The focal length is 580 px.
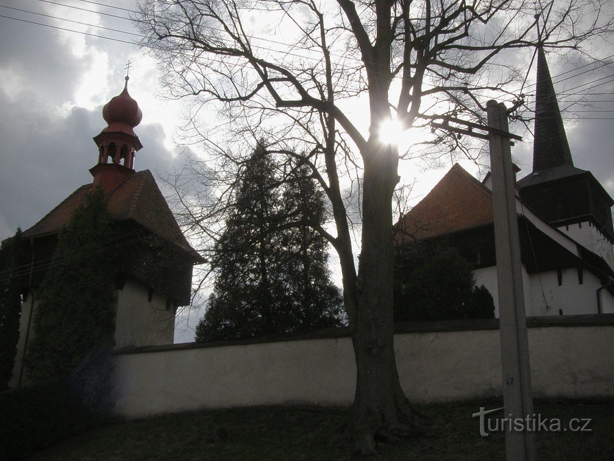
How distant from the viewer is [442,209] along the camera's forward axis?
2260cm

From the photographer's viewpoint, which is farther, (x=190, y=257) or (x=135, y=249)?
(x=135, y=249)

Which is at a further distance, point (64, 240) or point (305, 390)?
point (64, 240)

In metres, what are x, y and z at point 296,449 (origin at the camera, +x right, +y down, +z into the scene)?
(-0.20, 3.99, 10.71)

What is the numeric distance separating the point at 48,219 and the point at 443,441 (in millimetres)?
19348

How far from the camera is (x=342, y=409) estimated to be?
1312 cm

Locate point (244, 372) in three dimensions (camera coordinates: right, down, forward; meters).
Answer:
(-1.59, 3.60, 14.72)

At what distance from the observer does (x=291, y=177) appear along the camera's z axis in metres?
13.4

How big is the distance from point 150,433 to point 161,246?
16.4ft

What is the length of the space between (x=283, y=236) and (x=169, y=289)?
7.03 meters

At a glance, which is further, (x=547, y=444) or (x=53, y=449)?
(x=53, y=449)

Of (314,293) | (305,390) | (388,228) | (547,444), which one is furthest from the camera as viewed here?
(314,293)

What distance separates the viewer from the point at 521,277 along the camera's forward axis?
24.2 feet

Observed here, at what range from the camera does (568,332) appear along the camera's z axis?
11625 millimetres

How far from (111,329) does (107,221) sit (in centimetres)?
348

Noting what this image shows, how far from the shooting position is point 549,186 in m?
31.0

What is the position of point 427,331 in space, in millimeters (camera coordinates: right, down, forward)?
(2654, 2219, 12920)

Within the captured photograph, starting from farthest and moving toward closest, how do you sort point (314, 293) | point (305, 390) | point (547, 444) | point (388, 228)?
1. point (314, 293)
2. point (305, 390)
3. point (388, 228)
4. point (547, 444)

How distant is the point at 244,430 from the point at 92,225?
9.40 m

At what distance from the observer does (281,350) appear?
47.0 ft

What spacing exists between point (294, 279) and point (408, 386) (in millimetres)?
4836

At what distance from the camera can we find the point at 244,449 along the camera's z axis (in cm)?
1114

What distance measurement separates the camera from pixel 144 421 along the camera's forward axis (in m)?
15.5
